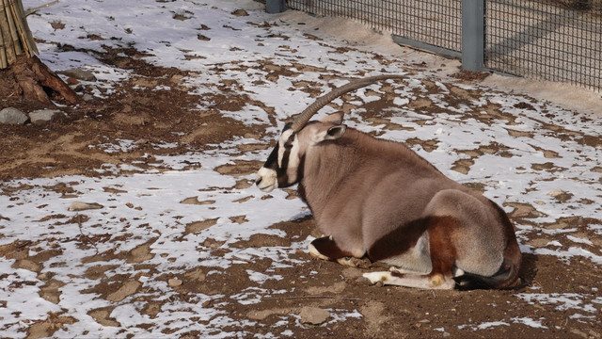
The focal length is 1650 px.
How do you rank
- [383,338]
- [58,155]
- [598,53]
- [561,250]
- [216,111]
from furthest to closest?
[598,53], [216,111], [58,155], [561,250], [383,338]

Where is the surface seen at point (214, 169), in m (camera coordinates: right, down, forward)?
(-0.74, 0.00, 14.21)

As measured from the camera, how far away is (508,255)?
9.75m

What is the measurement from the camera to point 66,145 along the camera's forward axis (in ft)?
47.1

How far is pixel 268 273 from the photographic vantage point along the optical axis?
34.1ft

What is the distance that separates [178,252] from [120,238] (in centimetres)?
63

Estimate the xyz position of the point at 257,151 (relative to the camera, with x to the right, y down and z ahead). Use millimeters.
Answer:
(-401, -168, 15117)

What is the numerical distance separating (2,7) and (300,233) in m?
4.58

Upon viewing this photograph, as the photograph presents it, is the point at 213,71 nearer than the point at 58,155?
No

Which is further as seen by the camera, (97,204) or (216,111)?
(216,111)

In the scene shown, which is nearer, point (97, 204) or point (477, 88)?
point (97, 204)

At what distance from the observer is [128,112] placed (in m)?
15.8

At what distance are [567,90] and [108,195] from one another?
7363 mm

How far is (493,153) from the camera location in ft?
49.7

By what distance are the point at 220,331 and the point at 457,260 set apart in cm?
154

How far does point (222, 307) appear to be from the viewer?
951 centimetres

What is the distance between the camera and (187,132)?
15.6m

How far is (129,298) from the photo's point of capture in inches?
386

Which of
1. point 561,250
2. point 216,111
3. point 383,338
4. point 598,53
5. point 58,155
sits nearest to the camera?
point 383,338

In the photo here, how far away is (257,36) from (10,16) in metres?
6.89

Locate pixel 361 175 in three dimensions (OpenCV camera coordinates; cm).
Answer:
(39, 4, 1063)

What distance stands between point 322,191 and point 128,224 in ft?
5.50

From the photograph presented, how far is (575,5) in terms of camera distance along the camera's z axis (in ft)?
73.0
